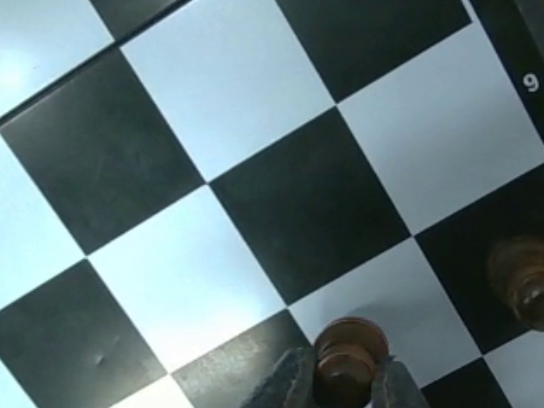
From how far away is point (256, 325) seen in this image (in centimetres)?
16.4

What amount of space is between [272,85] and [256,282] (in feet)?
0.137

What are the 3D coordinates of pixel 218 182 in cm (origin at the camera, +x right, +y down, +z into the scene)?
(-1.1, -0.4, 15.9)

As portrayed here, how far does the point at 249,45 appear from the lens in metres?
0.154

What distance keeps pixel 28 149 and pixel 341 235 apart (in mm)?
67

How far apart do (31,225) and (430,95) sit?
89mm

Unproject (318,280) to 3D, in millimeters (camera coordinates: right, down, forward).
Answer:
(10, 17, 160)

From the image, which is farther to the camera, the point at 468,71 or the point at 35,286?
the point at 35,286

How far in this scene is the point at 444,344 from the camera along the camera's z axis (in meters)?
0.159

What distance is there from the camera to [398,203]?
15.5cm

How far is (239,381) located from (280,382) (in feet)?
0.159

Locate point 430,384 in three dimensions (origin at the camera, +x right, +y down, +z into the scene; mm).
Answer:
(36, 40, 161)

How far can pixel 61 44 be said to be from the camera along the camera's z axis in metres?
0.159

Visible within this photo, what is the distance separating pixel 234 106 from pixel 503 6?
5.7 cm

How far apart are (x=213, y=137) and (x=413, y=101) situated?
0.042 metres

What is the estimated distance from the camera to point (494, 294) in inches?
6.05

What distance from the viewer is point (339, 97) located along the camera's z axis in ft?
0.501

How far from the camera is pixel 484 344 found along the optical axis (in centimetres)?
15.7

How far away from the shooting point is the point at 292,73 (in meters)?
0.153

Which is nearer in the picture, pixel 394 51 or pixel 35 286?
pixel 394 51
